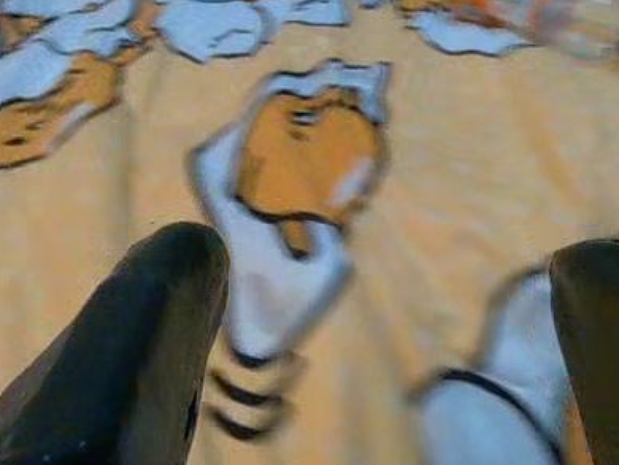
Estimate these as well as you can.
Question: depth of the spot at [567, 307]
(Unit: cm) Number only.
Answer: 10.0

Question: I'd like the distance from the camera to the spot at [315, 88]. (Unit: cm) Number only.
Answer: 44.7

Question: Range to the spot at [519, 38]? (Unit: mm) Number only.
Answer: 499

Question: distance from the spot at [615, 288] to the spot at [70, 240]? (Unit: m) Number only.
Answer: 0.301

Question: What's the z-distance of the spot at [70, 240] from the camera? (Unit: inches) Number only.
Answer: 13.3

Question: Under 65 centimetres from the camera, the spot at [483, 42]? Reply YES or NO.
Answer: YES.

